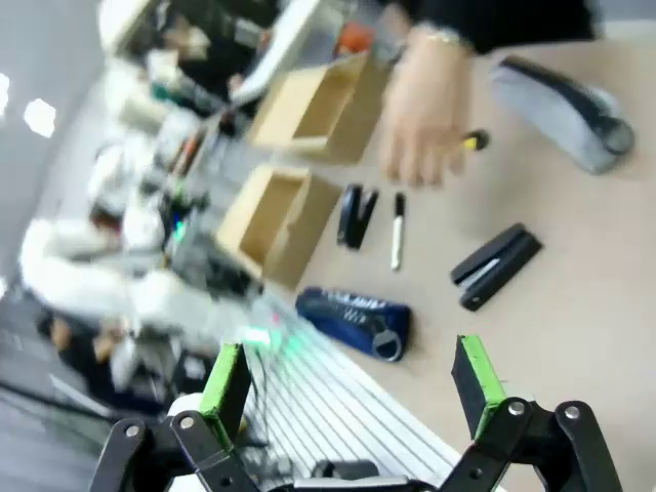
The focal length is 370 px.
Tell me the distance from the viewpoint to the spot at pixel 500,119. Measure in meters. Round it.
I'd say 0.50 m.
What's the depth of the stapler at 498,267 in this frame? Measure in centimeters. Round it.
It's roughly 41 cm from the lens.
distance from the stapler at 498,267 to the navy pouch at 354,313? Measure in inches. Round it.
About 8 in apart.
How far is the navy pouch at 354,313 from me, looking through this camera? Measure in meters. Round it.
Somewhere near 0.49 m.
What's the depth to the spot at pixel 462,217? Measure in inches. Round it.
Roughly 20 in from the viewpoint.
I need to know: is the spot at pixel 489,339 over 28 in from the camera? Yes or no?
No
